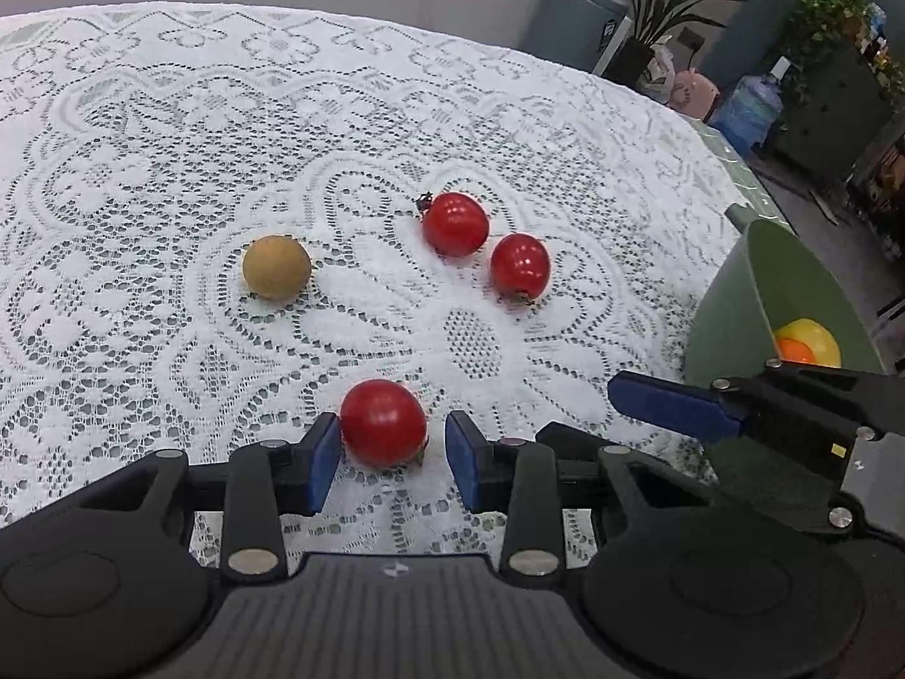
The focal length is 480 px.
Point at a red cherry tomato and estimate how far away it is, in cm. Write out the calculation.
Location: (383, 423)
Edges: (374, 379), (391, 464)
Size in the image = sqrt((391 - 374)^2 + (464 - 379)^2) = 87 px
True size ≈ 3.0 cm
Distance from the camera = focal length * true size / size in the image = 480 * 3.0 / 87 = 16.6 cm
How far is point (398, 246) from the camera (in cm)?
23.3
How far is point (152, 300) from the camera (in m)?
0.18
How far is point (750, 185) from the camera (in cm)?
49.3
